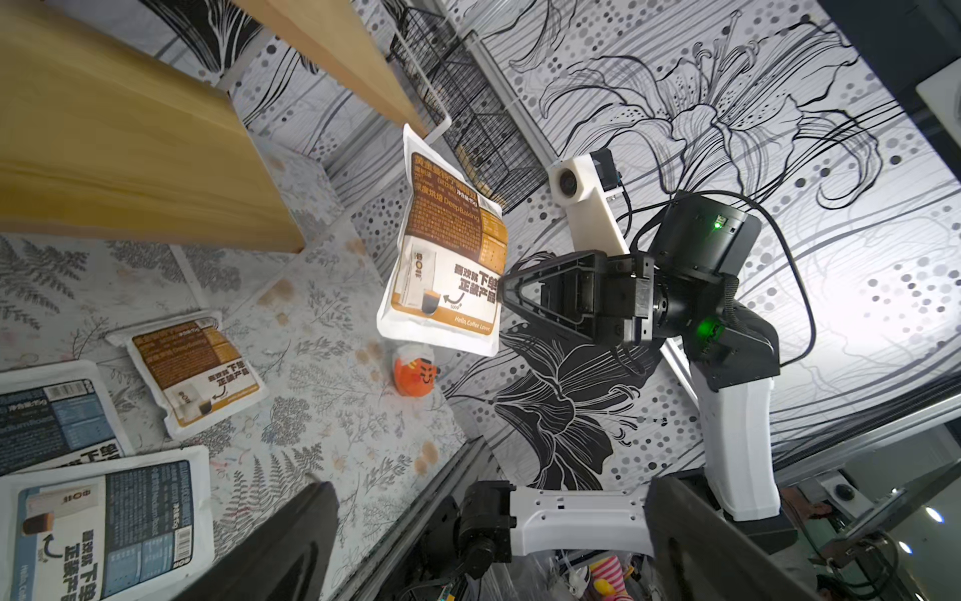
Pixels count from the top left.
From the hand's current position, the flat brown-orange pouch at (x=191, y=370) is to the left.
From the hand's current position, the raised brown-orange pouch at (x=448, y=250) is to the left.
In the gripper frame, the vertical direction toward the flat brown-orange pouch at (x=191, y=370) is down.
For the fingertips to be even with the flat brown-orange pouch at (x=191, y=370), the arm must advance 21 centimetres.
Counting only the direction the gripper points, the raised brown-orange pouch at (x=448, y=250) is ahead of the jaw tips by 13 centimetres.
